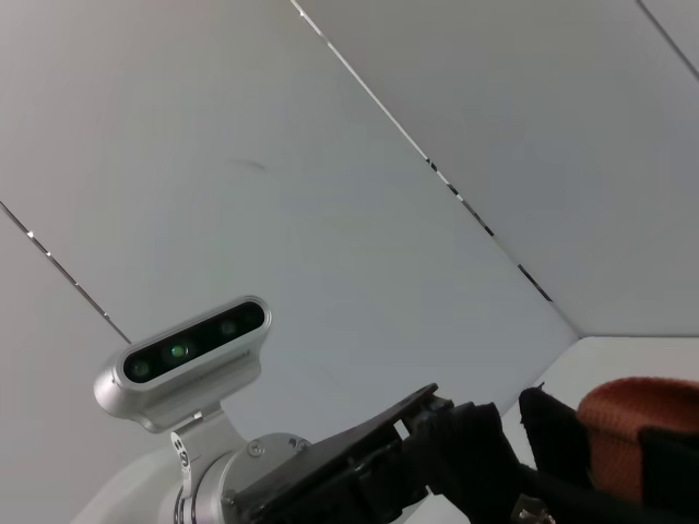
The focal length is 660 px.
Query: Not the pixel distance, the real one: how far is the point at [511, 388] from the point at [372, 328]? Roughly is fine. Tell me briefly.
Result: Around 19cm.
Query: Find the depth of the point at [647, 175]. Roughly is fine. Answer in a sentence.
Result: The depth is 55cm.
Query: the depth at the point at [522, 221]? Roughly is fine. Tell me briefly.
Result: Somewhere near 75cm.
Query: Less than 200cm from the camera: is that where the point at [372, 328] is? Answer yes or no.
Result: Yes
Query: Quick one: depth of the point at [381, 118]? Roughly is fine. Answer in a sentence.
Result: The point at [381, 118] sits about 81cm away.
